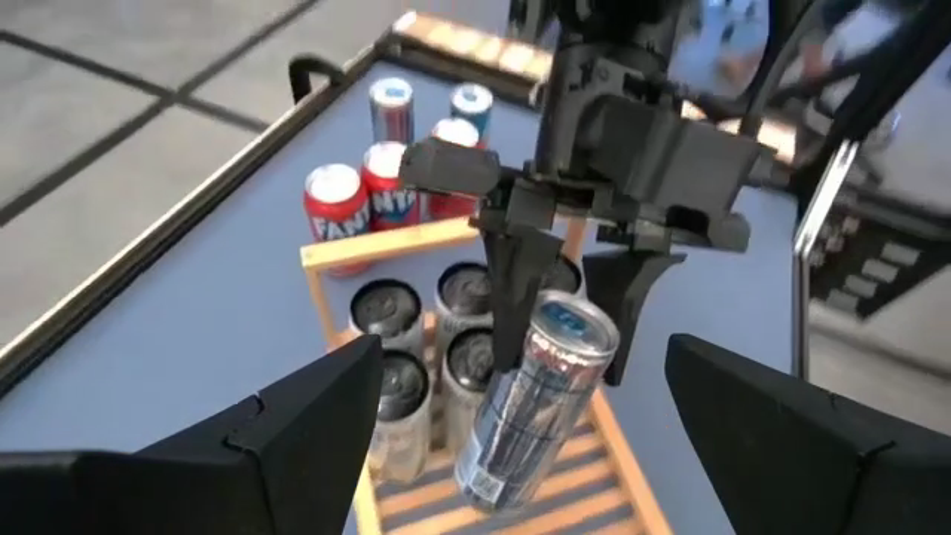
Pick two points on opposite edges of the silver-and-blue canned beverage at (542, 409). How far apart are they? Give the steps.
Physical size ≈ 4.5 cm
Edges: (491, 380), (572, 426)
Size in pixels = √((572 - 491)² + (426 - 380)²) = 93 px
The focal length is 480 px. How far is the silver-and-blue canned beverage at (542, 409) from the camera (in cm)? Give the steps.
Depth = focal length · physical size / size in pixels = 480 · 4.5 / 93 = 23.2 cm
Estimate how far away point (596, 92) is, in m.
0.210
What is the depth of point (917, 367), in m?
1.495
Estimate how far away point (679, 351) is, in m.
0.101
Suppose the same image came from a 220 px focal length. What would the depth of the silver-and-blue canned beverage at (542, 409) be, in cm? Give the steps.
Depth = focal length · physical size / size in pixels = 220 · 4.5 / 93 = 10.6 cm
